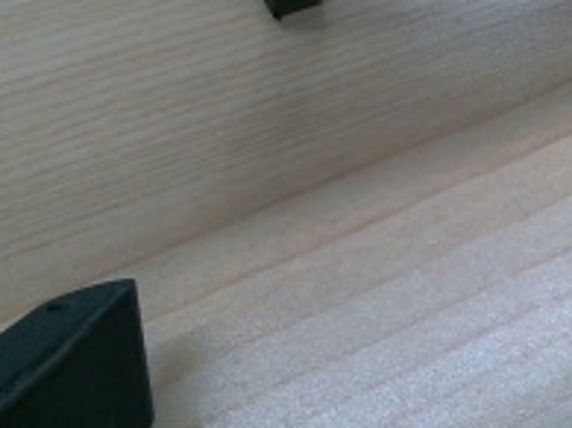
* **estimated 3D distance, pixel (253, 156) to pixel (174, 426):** 6.1 cm
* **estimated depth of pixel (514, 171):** 13.4 cm
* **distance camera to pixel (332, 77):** 15.6 cm
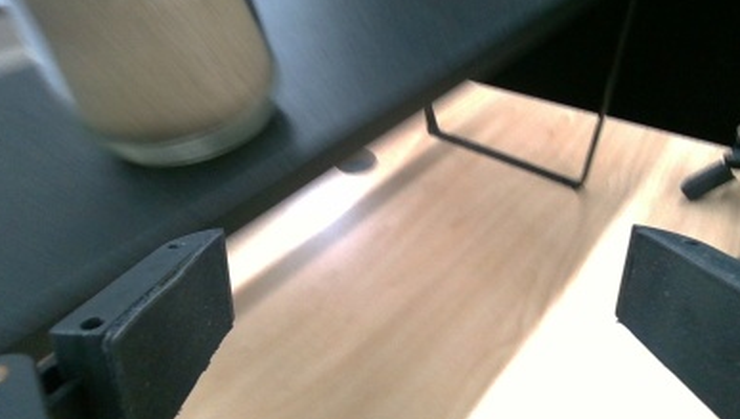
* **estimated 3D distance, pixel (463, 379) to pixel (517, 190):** 21.3 cm
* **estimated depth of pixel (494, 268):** 35.4 cm
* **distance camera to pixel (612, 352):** 28.7 cm
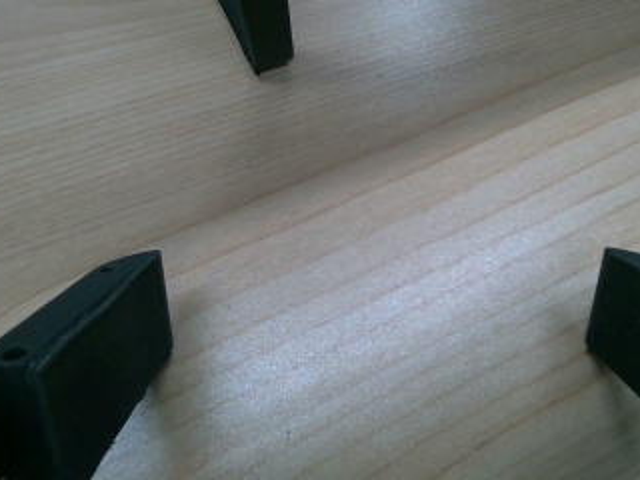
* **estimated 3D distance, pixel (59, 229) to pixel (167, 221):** 3.4 cm
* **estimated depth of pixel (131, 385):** 8.2 cm
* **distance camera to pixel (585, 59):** 15.9 cm
